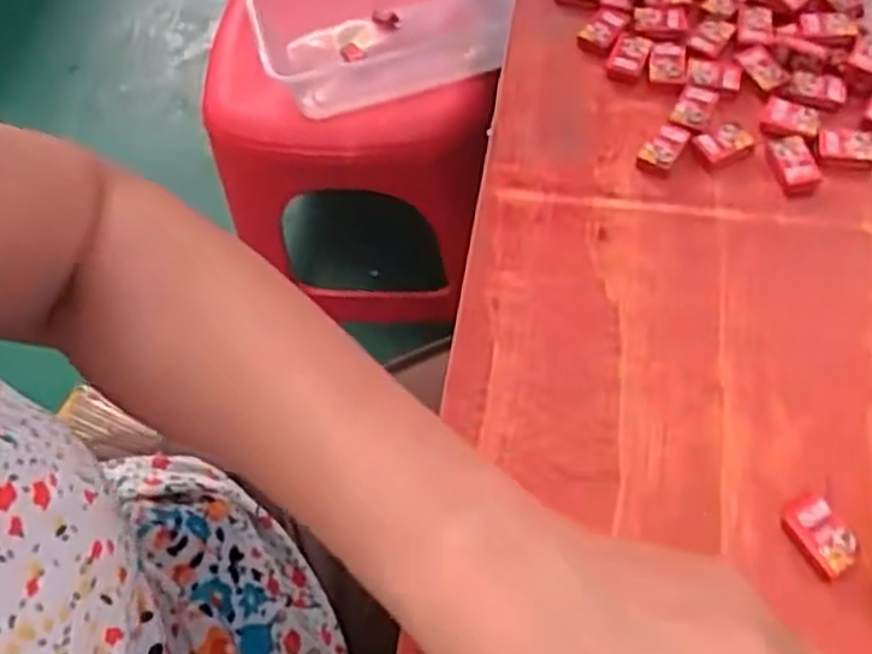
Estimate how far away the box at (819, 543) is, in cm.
30.6
